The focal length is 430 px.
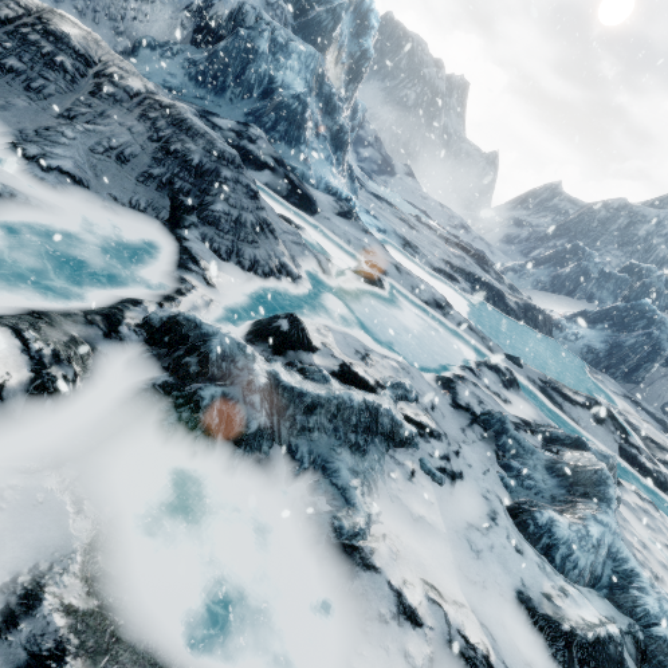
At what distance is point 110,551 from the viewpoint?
3.06 meters

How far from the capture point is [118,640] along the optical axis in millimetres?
2565

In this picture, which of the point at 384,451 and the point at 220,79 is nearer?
the point at 384,451

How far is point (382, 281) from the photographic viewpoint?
571 inches

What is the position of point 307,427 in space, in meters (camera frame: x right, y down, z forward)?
(-0.33, 1.13, 5.20)

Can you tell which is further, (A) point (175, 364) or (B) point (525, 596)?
(B) point (525, 596)

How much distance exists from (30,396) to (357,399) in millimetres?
3752

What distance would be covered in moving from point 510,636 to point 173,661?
12.8ft

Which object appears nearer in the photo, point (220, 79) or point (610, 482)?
point (610, 482)

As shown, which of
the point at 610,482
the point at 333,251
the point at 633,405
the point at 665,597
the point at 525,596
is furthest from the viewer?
the point at 633,405

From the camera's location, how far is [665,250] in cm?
8065

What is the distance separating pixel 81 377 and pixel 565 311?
4058 cm

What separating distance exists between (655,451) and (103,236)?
73.5ft

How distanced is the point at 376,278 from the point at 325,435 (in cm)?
892

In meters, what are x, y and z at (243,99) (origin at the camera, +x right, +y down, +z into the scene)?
(-4.38, -11.20, 20.19)

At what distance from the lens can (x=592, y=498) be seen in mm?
7566

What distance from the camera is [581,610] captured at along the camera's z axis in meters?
5.60

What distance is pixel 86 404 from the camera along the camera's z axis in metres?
3.99

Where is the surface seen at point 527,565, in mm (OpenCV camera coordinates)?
(2588, 3117, 5988)

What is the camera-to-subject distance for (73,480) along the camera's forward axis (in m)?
3.27

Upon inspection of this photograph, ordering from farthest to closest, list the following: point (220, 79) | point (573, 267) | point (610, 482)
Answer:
point (573, 267) → point (220, 79) → point (610, 482)

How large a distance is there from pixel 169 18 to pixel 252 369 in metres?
22.0

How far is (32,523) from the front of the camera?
284 centimetres
